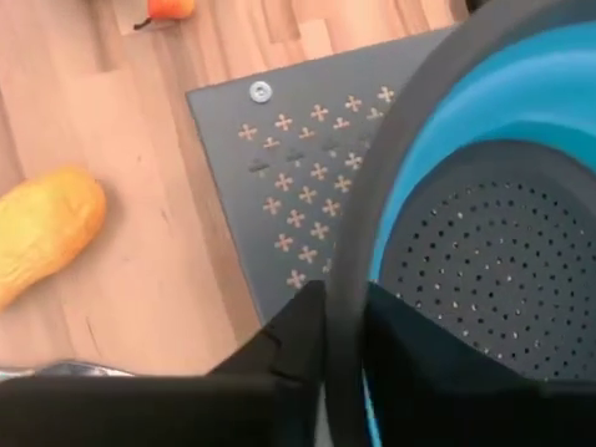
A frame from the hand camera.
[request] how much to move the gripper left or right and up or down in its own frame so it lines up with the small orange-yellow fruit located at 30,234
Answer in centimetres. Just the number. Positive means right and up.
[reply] [-18.5, -3.7]
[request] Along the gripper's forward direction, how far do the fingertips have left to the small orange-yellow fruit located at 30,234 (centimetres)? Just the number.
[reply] 13.8
